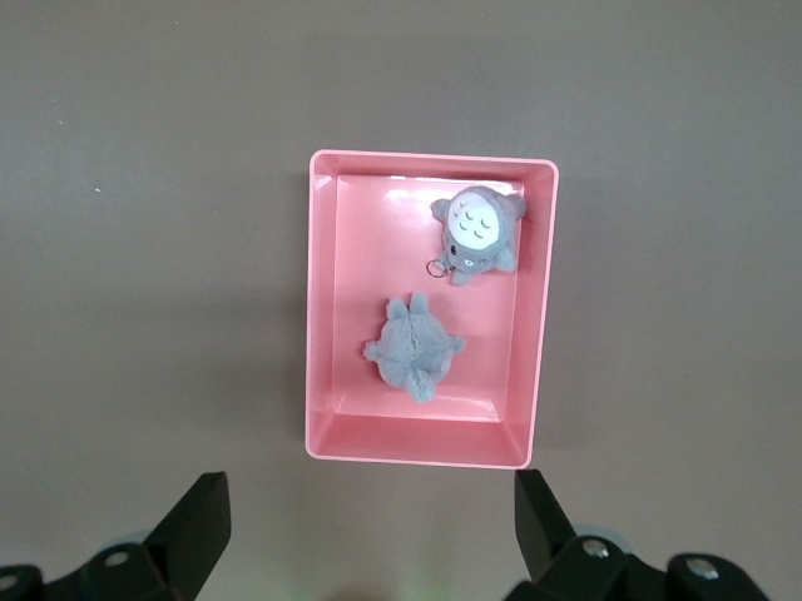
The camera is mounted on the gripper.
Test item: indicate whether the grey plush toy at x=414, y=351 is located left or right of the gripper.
Right.
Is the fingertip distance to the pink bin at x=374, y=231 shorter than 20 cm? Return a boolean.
False
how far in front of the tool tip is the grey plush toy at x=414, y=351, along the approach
36.2 cm.
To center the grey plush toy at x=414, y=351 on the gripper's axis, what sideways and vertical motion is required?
2.5 cm to the right, then 3.5 cm down.
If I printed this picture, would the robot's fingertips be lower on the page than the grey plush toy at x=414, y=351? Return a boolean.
True.
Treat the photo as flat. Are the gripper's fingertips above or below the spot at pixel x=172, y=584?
Above.
